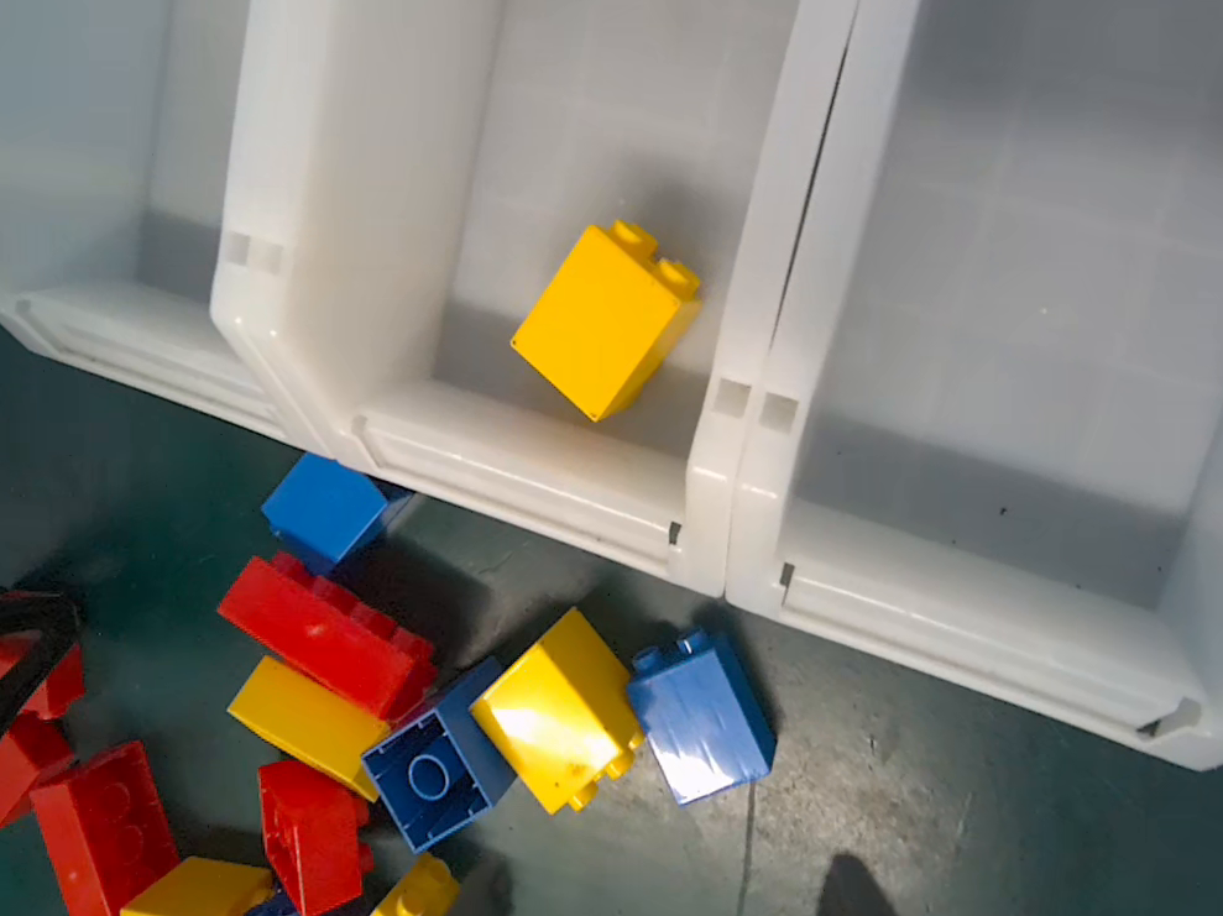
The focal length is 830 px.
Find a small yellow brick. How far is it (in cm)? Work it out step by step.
Pixel: (597, 334)
Endpoints: (553, 278), (664, 358)
Size in pixels = sqrt((664 - 553)^2 + (358 - 278)^2) = 137 px
Real size: about 3.6 cm
Distance from the camera = focal length * real size / size in pixels = 830 * 3.6 / 137 = 21.8 cm
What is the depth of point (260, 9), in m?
0.186
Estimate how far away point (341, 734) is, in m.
0.262
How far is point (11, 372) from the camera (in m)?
0.319
